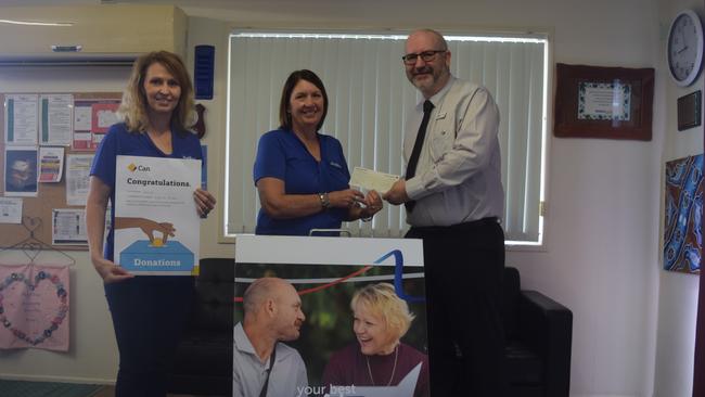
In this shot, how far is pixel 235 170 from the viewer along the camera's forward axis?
321 cm

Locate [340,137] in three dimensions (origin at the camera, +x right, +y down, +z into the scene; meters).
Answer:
(-0.08, -0.39, 3.21)

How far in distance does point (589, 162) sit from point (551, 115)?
1.23 feet

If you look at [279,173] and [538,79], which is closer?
[279,173]

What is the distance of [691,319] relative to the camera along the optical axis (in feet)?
8.92

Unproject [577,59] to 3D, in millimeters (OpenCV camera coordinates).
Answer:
(1396, -864, 3125)

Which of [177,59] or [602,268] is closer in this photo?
[177,59]

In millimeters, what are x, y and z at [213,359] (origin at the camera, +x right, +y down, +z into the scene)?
(-702, 811, 2537)

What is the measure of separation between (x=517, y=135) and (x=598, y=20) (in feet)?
2.84

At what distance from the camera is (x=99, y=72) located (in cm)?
315

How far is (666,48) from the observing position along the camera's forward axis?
3012 mm

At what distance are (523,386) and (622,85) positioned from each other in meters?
1.91

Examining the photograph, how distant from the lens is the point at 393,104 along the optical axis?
318cm

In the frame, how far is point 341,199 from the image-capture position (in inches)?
68.6

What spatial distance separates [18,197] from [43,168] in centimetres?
24

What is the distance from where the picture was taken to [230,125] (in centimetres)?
321

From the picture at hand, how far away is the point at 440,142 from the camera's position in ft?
5.98

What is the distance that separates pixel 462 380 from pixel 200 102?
90.9 inches

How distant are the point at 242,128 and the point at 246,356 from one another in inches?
80.2

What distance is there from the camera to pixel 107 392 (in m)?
3.01

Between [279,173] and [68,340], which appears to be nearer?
[279,173]
